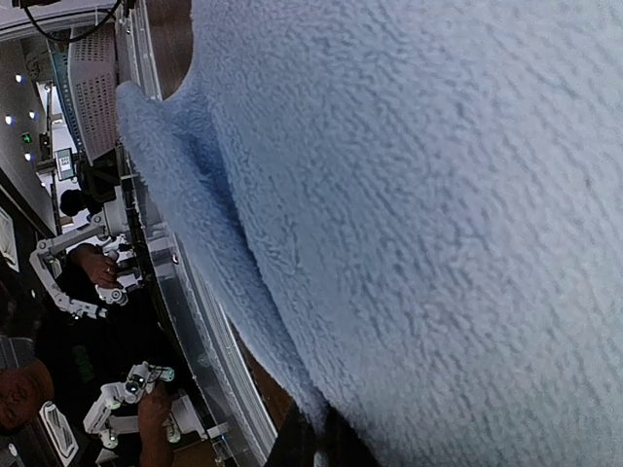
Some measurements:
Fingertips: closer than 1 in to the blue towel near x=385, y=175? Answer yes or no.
no
